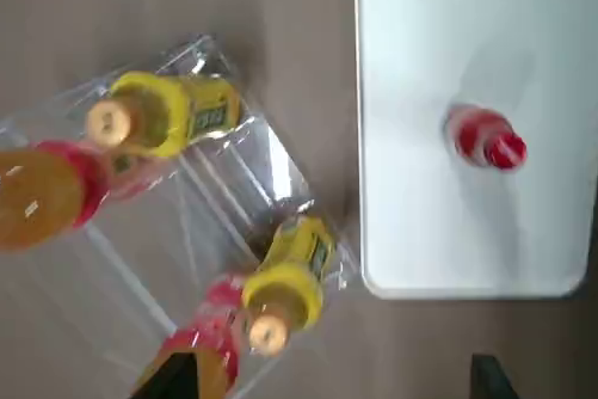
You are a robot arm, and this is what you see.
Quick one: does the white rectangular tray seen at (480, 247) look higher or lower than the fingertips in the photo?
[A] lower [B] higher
[B]
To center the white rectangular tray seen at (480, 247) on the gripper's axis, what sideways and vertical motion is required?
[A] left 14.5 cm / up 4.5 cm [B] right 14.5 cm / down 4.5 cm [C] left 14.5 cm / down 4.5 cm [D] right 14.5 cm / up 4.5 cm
[B]
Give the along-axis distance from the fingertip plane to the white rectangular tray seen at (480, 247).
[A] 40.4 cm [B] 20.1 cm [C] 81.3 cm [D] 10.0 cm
[A]
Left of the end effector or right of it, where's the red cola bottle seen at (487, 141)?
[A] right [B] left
[A]
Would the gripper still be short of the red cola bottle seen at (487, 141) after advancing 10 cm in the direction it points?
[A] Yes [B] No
[A]
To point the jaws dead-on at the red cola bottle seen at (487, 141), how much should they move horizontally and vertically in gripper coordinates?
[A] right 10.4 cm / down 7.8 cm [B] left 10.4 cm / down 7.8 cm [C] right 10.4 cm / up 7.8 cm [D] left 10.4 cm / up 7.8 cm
[C]
